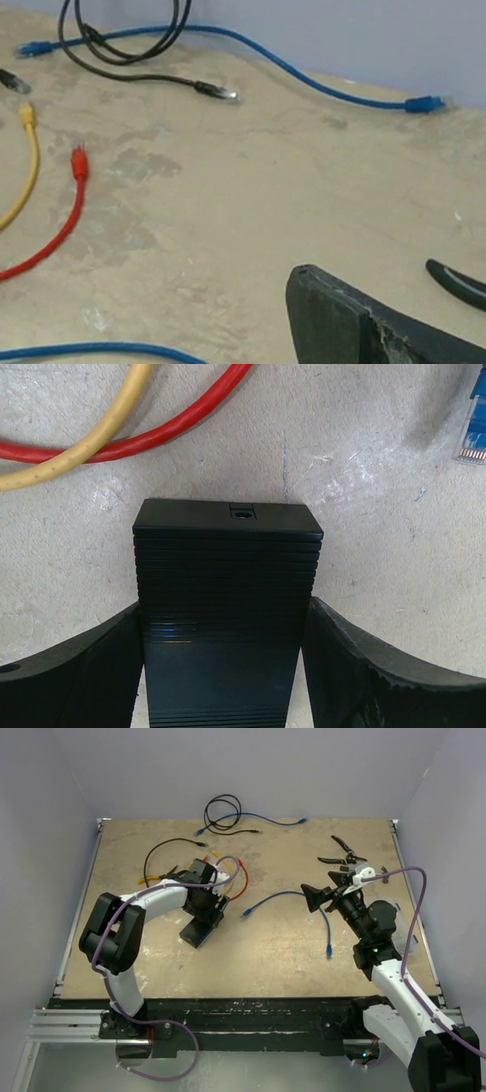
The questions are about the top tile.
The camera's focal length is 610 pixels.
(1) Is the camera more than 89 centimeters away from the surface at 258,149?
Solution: nope
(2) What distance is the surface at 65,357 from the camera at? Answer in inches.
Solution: 15.3 inches
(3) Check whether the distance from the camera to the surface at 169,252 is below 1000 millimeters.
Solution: yep
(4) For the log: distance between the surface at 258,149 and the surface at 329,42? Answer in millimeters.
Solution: 142 millimeters
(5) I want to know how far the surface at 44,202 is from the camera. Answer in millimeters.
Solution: 488 millimeters
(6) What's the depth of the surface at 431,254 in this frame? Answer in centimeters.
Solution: 47.2 centimeters
